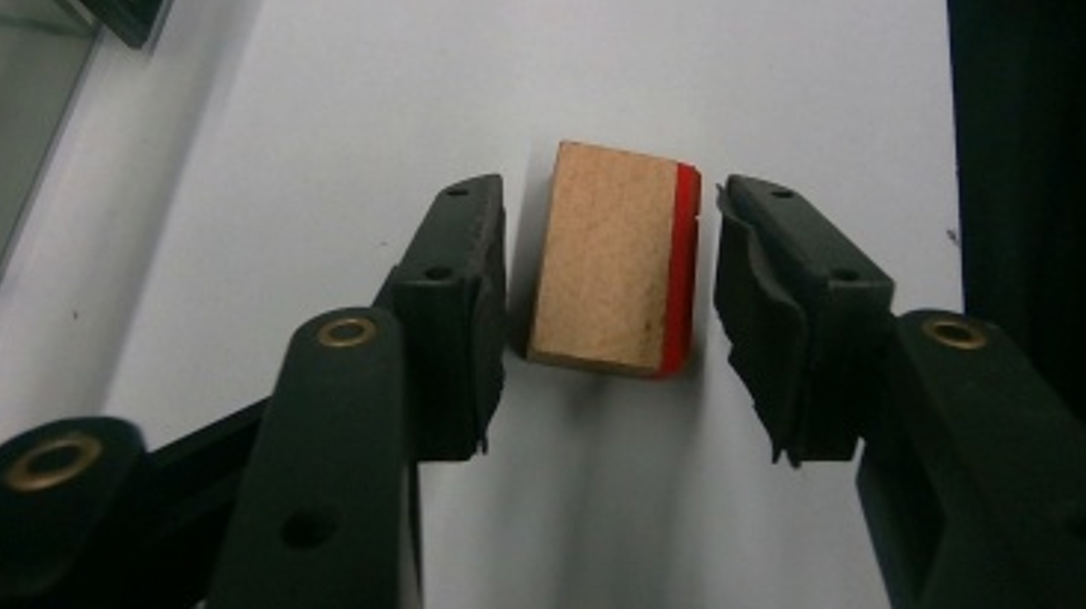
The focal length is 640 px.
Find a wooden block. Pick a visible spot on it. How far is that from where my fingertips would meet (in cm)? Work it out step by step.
Where the fingertips would meet: pixel (628, 266), depth ~ 11.2 cm
Wooden block: pixel (616, 255), depth ~ 10.3 cm
Ahead = object depth - fingertip depth = 10.3 - 11.2 = -0.9 cm
Right of the fingertips ~ -0.3 cm
Down from the fingertips ~ -0.2 cm
Total distance = sqrt(ahead**2 + right**2 + down**2) = sqrt((-0.9)**2 + (-0.3)**2 + (-0.2)**2) = 1.0 cm
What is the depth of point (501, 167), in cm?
12.2
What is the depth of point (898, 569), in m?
0.065
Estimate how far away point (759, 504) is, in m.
0.111
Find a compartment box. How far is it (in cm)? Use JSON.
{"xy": [4, 33], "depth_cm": 9.5}
